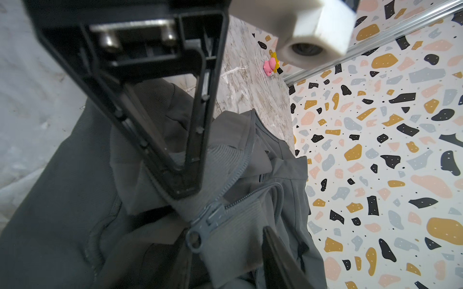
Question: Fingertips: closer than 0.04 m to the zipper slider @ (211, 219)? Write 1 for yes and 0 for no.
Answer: 1

